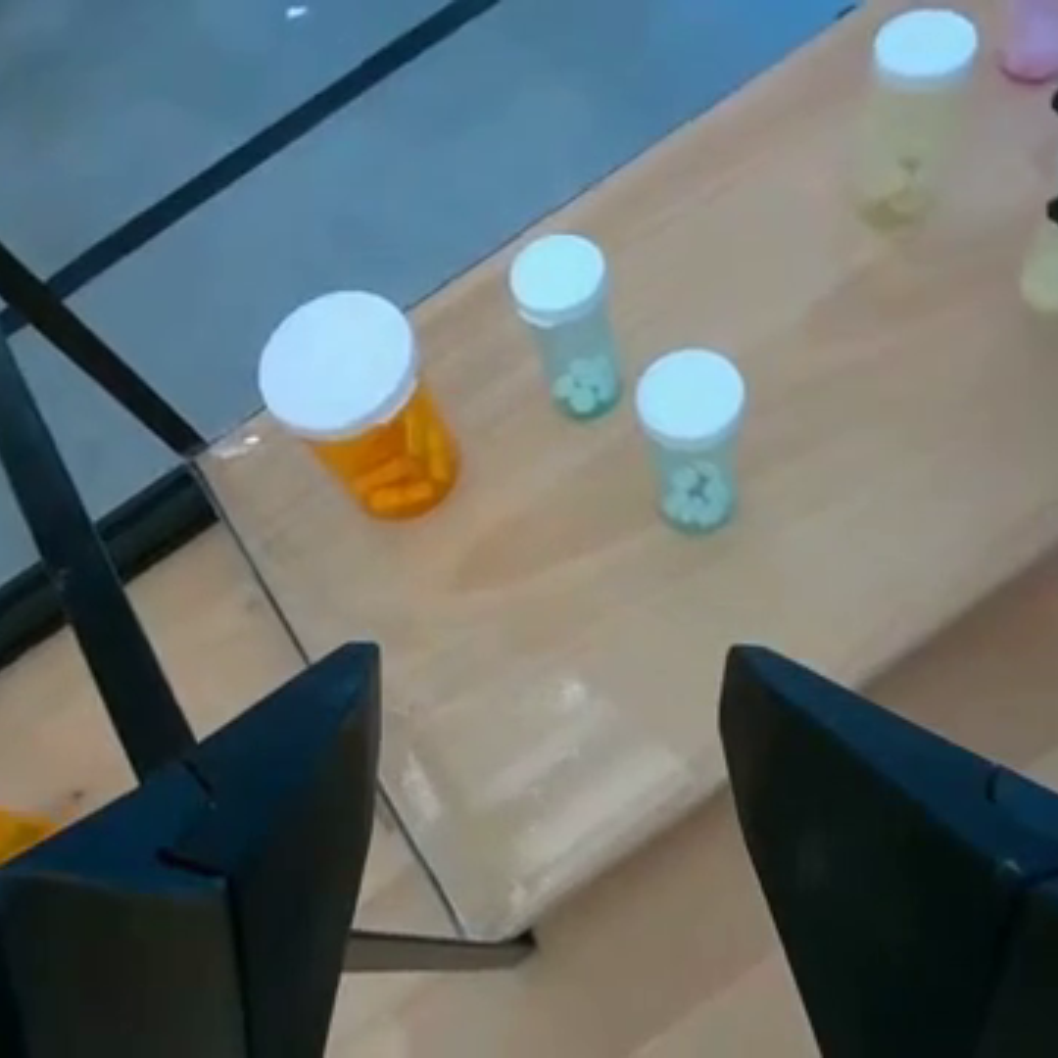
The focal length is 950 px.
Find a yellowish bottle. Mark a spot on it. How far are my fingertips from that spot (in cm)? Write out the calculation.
Where the fingertips would meet: at (552, 704), depth ~ 11.0 cm
Yellowish bottle: at (897, 119), depth ~ 27.8 cm
Ahead = object depth - fingertip depth = 27.8 - 11.0 = 16.8 cm
Right of the fingertips ~ 11.8 cm
Down from the fingertips ~ -14.3 cm
Total distance = sqrt(ahead**2 + right**2 + down**2) = sqrt(16.8**2 + 11.8**2 + (-14.3)**2) = 25.0 cm
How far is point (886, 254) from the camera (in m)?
0.31
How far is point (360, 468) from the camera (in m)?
0.29
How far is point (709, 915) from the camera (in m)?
0.28
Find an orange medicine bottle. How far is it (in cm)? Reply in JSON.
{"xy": [342, 386], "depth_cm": 26.0}
